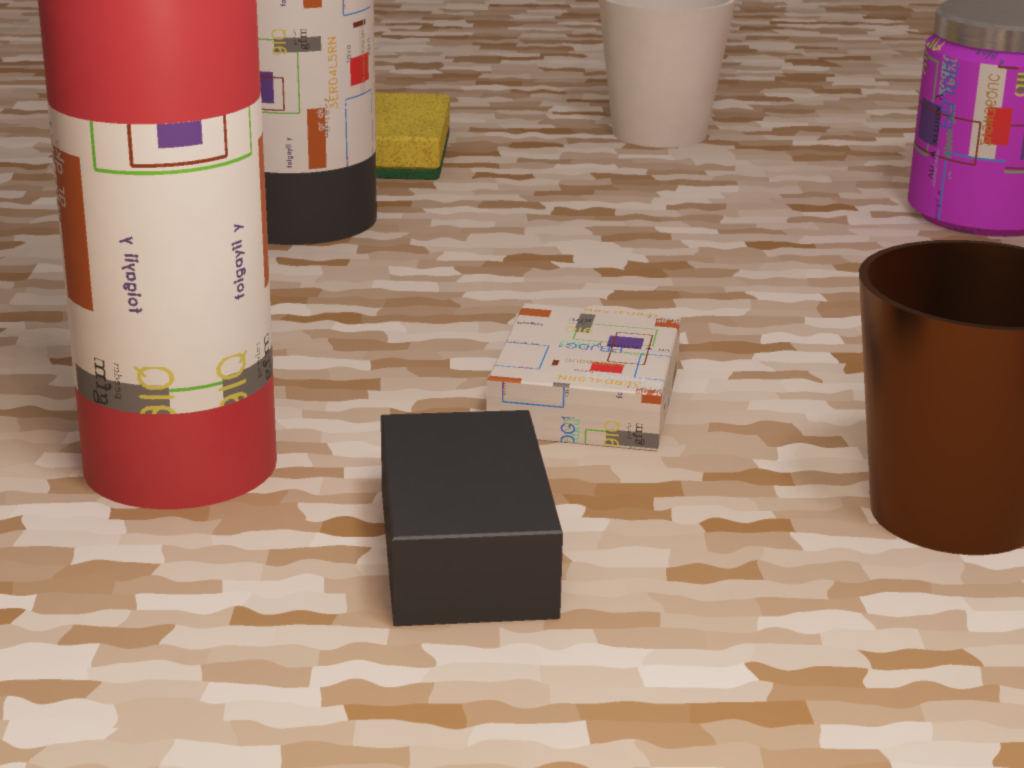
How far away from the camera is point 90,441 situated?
2.175 feet

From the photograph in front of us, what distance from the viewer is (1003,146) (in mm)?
932

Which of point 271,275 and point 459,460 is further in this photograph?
point 271,275

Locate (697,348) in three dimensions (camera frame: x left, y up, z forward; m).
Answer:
(-0.086, 0.016, 0.810)

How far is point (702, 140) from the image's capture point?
1.12 metres

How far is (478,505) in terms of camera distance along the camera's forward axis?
0.59 m

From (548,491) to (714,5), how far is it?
1.954 ft

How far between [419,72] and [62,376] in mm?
560

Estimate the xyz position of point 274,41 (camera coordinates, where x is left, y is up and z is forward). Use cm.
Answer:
(12.0, 17.4, 88.3)

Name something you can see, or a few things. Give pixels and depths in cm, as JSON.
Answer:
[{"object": "cup", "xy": [946, 393], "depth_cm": 60.6}]

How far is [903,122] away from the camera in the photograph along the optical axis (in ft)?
3.82

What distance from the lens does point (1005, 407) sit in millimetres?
603

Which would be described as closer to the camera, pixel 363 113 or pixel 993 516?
pixel 993 516

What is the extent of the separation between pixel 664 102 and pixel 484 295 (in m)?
0.28

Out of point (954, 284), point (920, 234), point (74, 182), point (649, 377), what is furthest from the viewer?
point (920, 234)

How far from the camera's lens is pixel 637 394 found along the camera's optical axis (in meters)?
0.70

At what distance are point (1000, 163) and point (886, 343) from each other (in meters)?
0.36

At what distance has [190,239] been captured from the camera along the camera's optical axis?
24.37 inches
